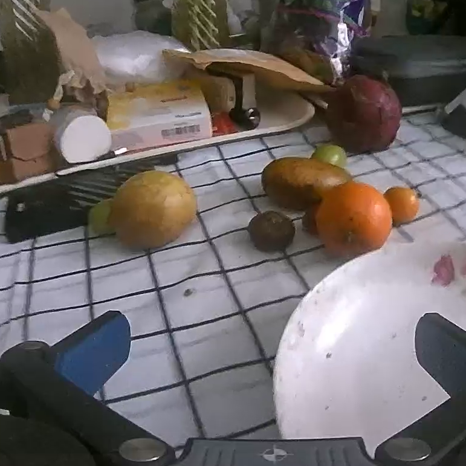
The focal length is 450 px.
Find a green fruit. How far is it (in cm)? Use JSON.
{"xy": [330, 156], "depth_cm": 39.7}
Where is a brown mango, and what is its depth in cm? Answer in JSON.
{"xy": [303, 181], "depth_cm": 34.6}
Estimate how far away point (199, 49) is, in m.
0.55
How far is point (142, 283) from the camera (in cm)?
29.5
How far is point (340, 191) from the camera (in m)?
0.30
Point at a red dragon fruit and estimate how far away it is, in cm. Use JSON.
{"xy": [363, 113], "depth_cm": 41.3}
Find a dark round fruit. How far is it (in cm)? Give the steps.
Location: (271, 229)
Edges: (247, 231), (296, 231)
Size in pixels = 296 - 247 = 49 px
Physical size ≈ 3.5 cm
Distance = focal length · physical size / size in pixels = 450 · 3.5 / 49 = 32.1 cm
